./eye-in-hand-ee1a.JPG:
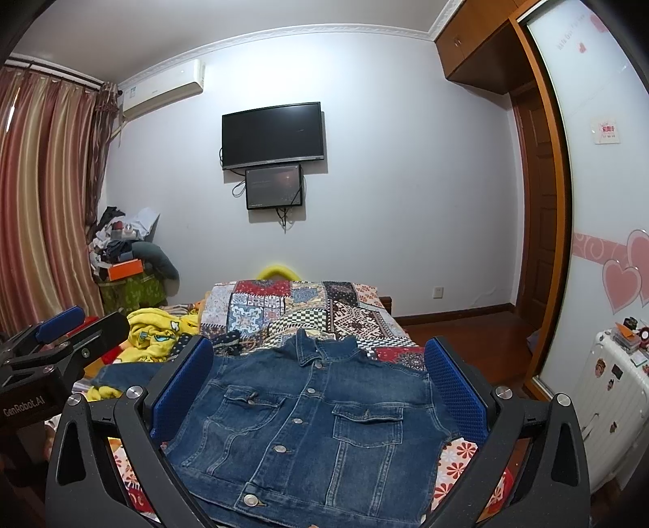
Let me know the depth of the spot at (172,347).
0.67 meters
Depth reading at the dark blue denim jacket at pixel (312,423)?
0.37 meters
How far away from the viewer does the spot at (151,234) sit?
1.75 meters
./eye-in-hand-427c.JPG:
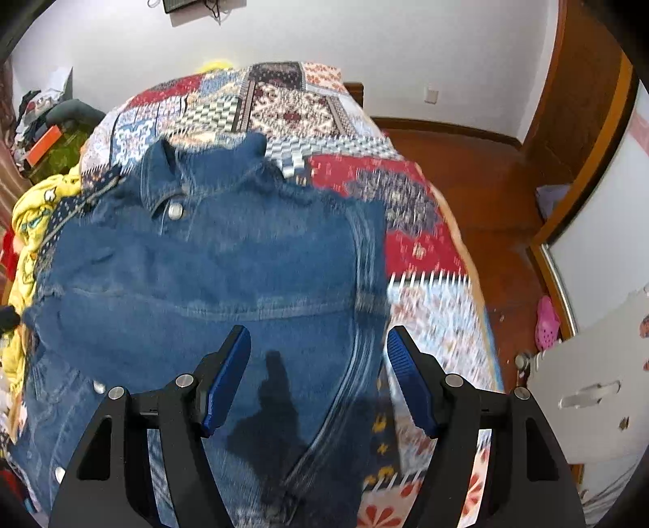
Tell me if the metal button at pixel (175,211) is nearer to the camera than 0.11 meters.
Nope
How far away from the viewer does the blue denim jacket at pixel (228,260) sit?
0.22 meters
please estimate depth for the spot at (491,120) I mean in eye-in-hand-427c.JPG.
1.22 meters
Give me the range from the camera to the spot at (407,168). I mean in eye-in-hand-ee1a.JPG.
1.61 meters
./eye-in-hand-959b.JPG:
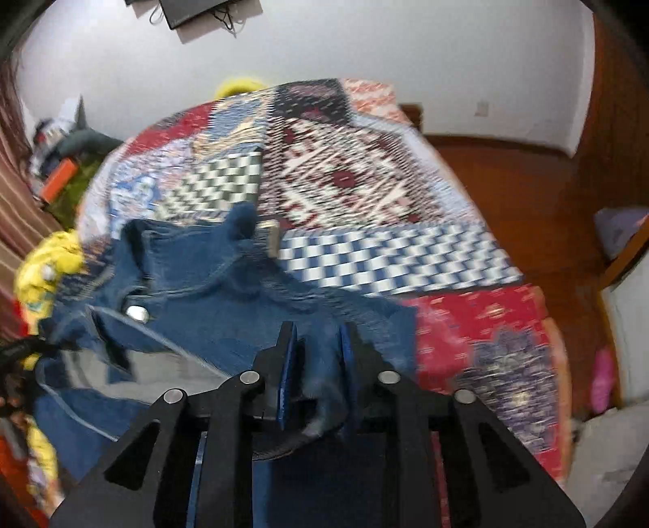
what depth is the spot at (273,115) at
0.34 meters
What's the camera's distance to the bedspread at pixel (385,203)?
0.29 meters
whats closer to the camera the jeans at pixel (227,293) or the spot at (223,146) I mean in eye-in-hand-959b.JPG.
The jeans at pixel (227,293)
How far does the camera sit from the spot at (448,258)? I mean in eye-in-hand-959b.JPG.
0.22 meters
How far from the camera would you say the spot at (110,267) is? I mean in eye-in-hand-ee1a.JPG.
1.26 meters
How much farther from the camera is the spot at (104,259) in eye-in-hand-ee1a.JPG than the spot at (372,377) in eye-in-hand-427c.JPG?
1.29 meters
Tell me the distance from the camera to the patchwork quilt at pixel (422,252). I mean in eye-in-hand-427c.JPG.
0.23 meters
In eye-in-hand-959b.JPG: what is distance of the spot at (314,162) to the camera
0.33 meters
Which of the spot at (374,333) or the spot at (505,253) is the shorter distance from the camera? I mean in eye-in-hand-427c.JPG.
The spot at (374,333)
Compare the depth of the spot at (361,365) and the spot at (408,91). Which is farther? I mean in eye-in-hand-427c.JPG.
The spot at (408,91)
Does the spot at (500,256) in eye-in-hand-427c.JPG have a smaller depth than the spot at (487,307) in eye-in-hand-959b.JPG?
Nope
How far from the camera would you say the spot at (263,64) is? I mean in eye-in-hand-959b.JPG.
0.86 meters
